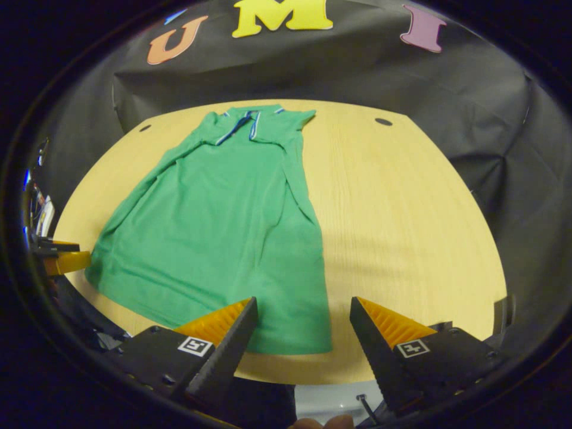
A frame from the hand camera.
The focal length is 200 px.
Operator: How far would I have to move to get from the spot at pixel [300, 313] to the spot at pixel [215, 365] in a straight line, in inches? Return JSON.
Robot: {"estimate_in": 4.8}
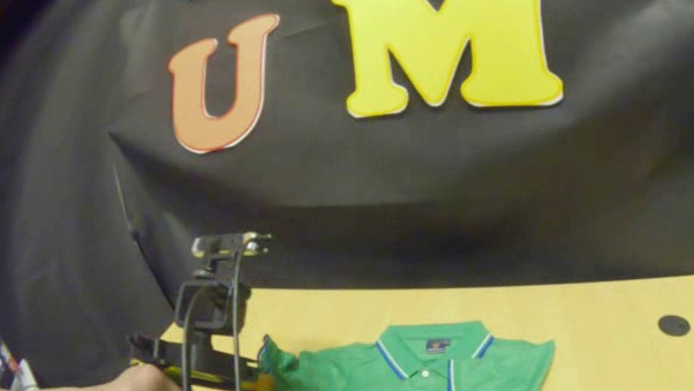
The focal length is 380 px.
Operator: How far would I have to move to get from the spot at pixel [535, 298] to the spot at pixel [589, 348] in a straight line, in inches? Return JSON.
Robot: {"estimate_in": 6.0}
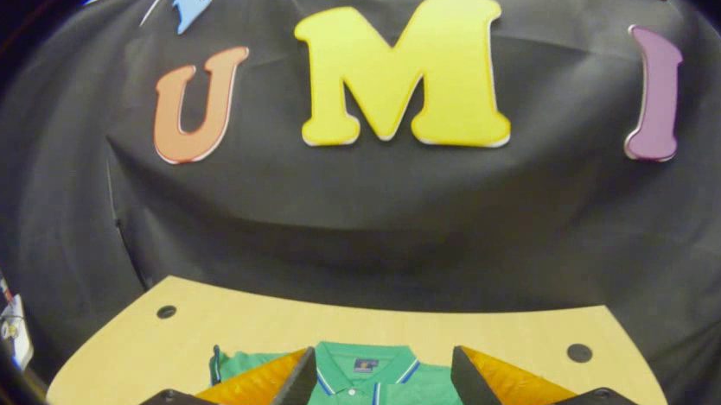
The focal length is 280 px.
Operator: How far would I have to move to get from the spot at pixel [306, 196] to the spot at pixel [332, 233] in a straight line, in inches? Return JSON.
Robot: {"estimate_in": 3.7}
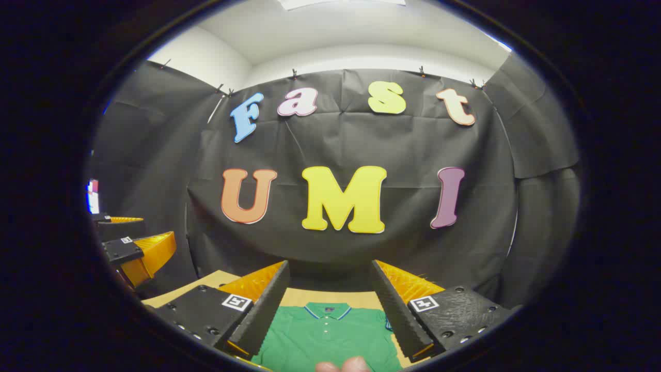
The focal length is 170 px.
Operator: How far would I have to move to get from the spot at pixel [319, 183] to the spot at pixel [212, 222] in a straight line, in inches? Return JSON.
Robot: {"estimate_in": 24.4}
